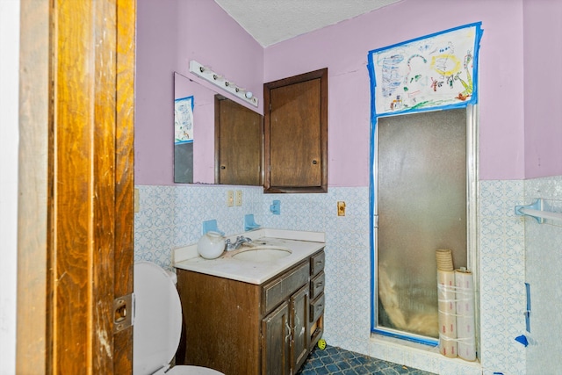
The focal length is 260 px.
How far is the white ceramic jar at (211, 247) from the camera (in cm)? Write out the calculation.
Opposite edges: (196, 245), (225, 245)
Physical span ~ 18.1 cm
Span in pixels = 225 - 196 = 29 px
Distance from the camera = focal length * physical span / span in pixels = 260 * 18.1 / 29 = 162.3 cm
